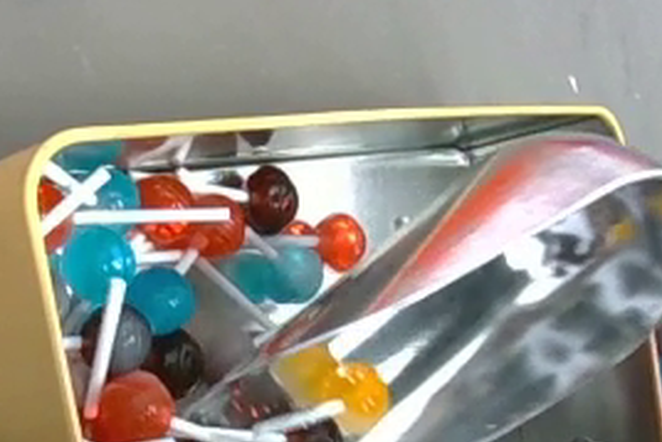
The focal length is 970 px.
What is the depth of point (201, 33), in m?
0.23
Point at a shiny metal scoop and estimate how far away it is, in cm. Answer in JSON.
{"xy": [532, 280], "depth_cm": 18.0}
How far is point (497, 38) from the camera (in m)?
0.32
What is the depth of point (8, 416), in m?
0.15
